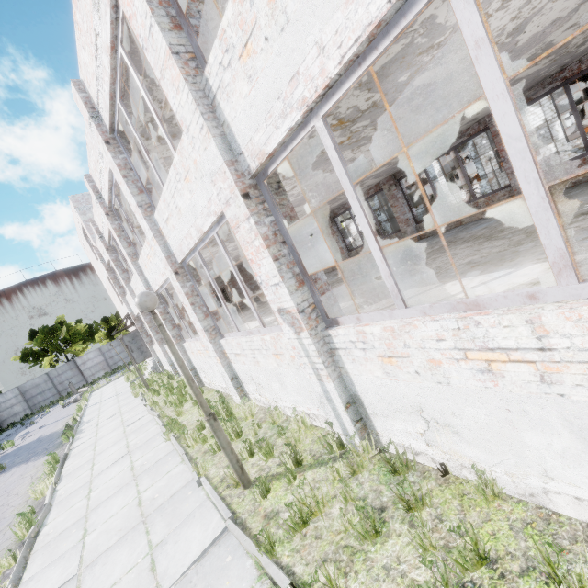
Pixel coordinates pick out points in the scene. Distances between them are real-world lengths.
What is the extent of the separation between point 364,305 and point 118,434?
1015 cm

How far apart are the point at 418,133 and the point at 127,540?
34.0 ft

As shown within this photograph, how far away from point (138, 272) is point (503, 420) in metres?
11.7

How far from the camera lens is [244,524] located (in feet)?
13.1

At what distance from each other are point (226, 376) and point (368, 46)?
7371mm

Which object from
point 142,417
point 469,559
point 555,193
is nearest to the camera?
point 469,559

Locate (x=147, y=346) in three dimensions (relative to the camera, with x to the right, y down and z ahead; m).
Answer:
(-9.67, 3.48, 19.39)

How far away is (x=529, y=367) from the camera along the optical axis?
219cm

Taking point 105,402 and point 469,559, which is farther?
point 105,402

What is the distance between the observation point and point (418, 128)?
687 centimetres

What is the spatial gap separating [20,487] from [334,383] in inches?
510

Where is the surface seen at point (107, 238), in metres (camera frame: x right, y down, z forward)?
(-8.77, -2.62, 13.85)

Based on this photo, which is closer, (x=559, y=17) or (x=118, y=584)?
(x=118, y=584)

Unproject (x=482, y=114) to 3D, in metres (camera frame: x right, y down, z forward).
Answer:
(5.88, -5.59, 9.15)

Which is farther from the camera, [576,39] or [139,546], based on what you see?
[576,39]

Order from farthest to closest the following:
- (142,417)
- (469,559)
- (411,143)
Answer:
1. (142,417)
2. (411,143)
3. (469,559)

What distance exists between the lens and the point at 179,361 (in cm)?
445

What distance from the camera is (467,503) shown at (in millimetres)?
2932

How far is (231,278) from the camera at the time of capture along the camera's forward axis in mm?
23312

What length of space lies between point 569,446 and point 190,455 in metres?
6.70

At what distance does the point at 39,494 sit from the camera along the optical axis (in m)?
8.29

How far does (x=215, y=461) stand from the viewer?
588 centimetres

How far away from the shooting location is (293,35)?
246 centimetres
